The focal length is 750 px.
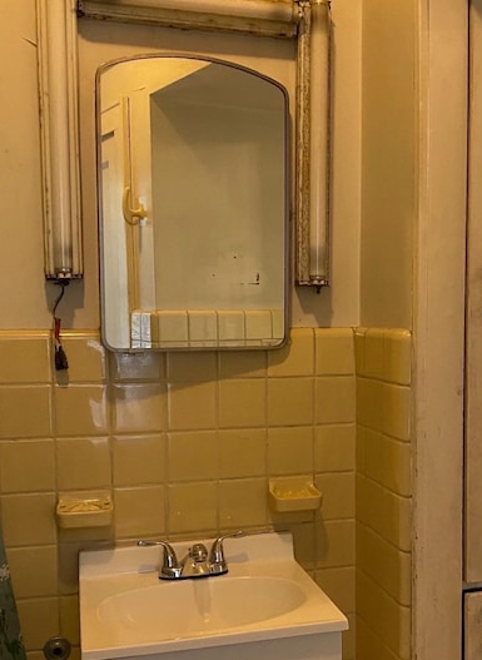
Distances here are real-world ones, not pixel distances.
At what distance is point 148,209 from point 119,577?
80cm

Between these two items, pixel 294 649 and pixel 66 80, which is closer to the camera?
pixel 294 649

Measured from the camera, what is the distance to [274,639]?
1.30m

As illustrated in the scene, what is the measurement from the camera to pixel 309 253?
1.71m

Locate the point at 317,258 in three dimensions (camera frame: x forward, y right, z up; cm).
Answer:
(171, 18, 16)

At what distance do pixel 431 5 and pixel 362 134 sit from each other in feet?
1.19

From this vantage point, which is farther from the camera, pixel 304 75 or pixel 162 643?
pixel 304 75

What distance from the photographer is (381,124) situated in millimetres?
1656

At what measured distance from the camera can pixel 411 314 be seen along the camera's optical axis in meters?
1.49

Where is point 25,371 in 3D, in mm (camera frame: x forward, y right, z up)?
(1606, -450, -89)

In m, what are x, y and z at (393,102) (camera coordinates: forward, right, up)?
(1.58, 0.32, 0.47)

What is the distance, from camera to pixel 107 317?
1.62 m

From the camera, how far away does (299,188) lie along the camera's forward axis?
1.73m

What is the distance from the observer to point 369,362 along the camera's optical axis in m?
1.68

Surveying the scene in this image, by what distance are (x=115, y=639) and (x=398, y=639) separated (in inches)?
23.6

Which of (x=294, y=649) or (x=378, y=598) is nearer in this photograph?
(x=294, y=649)

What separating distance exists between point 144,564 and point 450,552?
0.66 metres

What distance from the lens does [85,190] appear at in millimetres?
1641

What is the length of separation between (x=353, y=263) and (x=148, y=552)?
2.69 ft

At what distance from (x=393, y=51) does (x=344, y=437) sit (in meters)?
0.86

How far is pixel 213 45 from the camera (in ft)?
5.61
